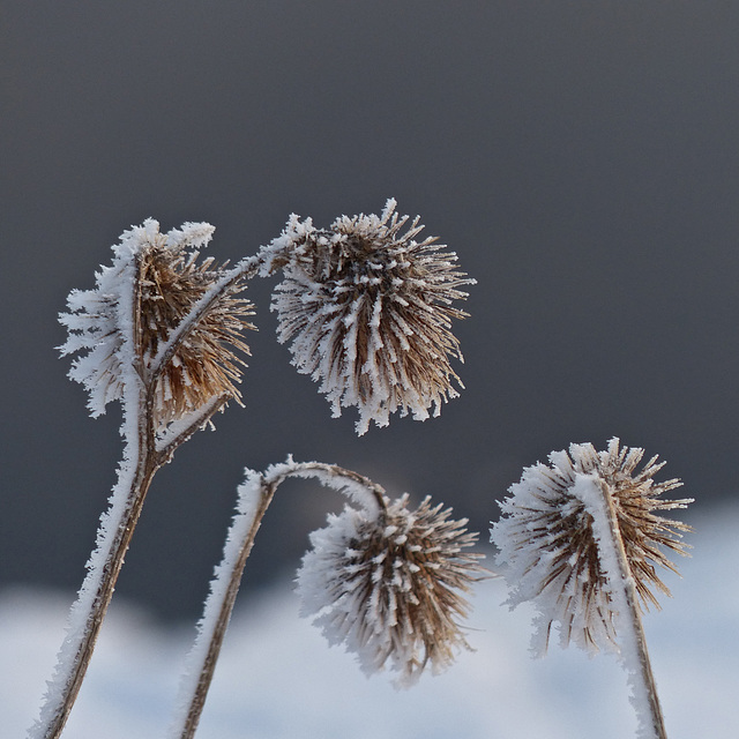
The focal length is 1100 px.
> distance camera the spot at pixel [166, 403]
Roughly is fine. Don't use digits.
seventeen centimetres
> distance camera the spot at pixel [557, 460]
Roughly is fine. Don't use digits.
fifteen centimetres
> distance camera the bent stem located at [233, 573]
Roughly is fine. Don't use digits.
thirteen centimetres
> distance camera the frosty plant stem located at [144, 402]
Roughly is fine. Don't use digits.
fifteen centimetres
> distance camera the frozen plant located at [350, 581]
Roughly is fine. Don't use digits.
fourteen centimetres
